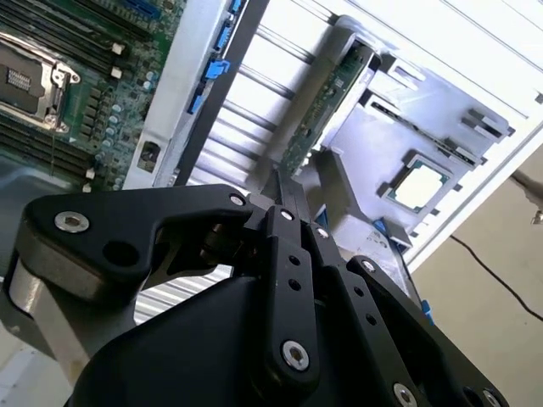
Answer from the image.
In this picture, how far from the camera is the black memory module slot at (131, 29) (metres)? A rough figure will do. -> 0.29
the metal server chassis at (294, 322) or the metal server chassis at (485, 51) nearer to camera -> metal server chassis at (294, 322)
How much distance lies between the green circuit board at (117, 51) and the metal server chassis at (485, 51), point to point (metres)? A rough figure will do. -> 0.34
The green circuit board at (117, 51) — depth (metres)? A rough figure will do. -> 0.29
